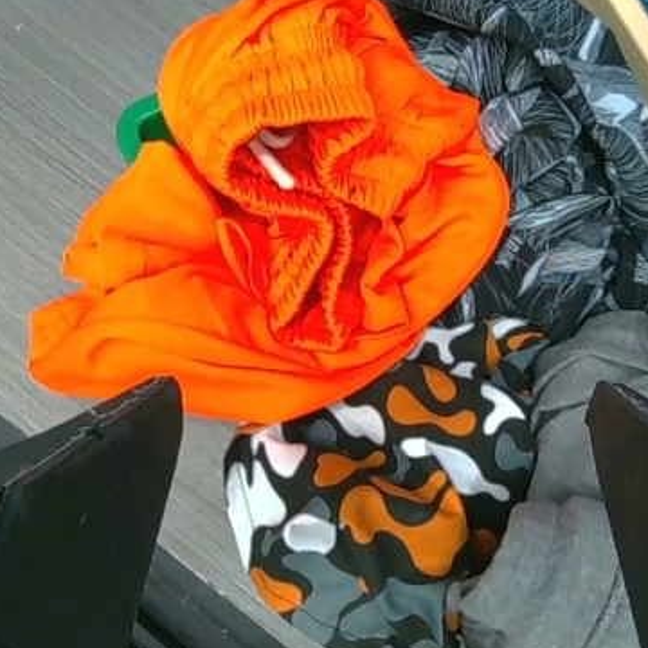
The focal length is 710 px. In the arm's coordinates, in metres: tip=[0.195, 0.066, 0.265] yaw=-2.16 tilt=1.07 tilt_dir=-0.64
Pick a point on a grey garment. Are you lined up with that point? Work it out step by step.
Grey garment: at (553, 573)
Where the gripper would land if lowered vertically: (349, 425)
Gap right in the picture ≈ 0.076 m
Gap up in the picture ≈ -0.056 m
Picture right, in the arm's axes = (cos(yaw), sin(yaw)) = (cos(-2.16), sin(-2.16)) = (-0.556, -0.831)
Picture up, in the arm's axes = (-sin(yaw), cos(yaw)) = (0.831, -0.556)
Move = gap right × picture right + gap up × picture up = 0.076 × (-0.556, -0.831) + (-0.056) × (0.831, -0.556) = (-0.089, -0.032) m
New position = tip + move = (0.195, 0.066) + (-0.089, -0.032) = (0.106, 0.034) m
Length of the move = √((-0.089)² + (-0.032)²) = 0.095 m
Lined up (within 0.02 m)? 0.095 ≥ 0.02, so no
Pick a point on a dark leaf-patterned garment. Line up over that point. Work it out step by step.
Dark leaf-patterned garment: at (539, 150)
Where the gripper would land if lowered vertically: (349, 425)
Gap right in the picture ≈ 0.088 m
Gap up in the picture ≈ 0.131 m
Picture right, in the arm's axes = (cos(yaw), sin(yaw)) = (cos(-2.16), sin(-2.16)) = (-0.556, -0.831)
Picture up, in the arm's axes = (-sin(yaw), cos(yaw)) = (0.831, -0.556)
Move = gap right × picture right + gap up × picture up = 0.088 × (-0.556, -0.831) + 0.131 × (0.831, -0.556) = (0.060, -0.146) m
New position = tip + move = (0.195, 0.066) + (0.060, -0.146) = (0.255, -0.080) m
Length of the move = √(0.060² + (-0.146)²) = 0.158 m
Already lined up (within 0.02 m)? 0.158 ≥ 0.02, so no
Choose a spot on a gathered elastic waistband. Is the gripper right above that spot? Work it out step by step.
Gathered elastic waistband: at (278, 78)
Where the gripper would land if lowered vertically: (349, 425)
Gap right in the picture ≈ -0.033 m
Gap up in the picture ≈ 0.125 m
Picture right, in the arm's axes = (cos(yaw), sin(yaw)) = (cos(-2.16), sin(-2.16)) = (-0.556, -0.831)
Picture up, in the arm's axes = (-sin(yaw), cos(yaw)) = (0.831, -0.556)
Move = gap right × picture right + gap up × picture up = -0.033 × (-0.556, -0.831) + 0.125 × (0.831, -0.556) = (0.122, -0.042) m
New position = tip + move = (0.195, 0.066) + (0.122, -0.042) = (0.317, 0.024) m
Length of the move = √(0.122² + (-0.042)²) = 0.129 m
Lined up (within 0.02 m)? 0.129 ≥ 0.02, so no
